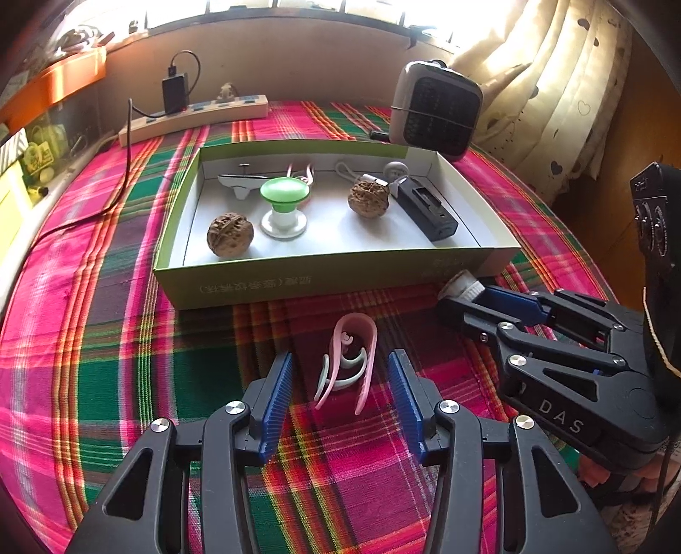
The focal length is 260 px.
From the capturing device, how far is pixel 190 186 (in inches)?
6.37

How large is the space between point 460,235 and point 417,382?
16.5 cm

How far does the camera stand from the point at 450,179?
0.756 ft

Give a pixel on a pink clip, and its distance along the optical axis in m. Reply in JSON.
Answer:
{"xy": [347, 362], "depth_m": 0.118}

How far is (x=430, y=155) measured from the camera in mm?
244

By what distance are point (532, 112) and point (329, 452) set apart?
2.872 feet

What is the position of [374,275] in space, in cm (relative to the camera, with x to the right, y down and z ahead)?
(1.9, -0.8, 14.6)

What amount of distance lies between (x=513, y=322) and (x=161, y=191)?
0.953ft

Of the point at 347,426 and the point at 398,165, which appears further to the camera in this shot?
the point at 398,165

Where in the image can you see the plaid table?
(107, 362)

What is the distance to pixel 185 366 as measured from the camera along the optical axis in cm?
11.5

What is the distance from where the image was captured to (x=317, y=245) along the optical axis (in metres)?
0.177

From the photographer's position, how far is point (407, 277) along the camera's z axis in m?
0.157

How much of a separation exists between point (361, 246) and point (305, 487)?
15.1 centimetres

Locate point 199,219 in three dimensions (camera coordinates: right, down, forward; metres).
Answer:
(-0.106, -0.053, 0.173)

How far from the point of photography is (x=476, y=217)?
20.9cm

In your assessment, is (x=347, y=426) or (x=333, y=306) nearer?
(x=347, y=426)

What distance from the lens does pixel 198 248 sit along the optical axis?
0.157 metres
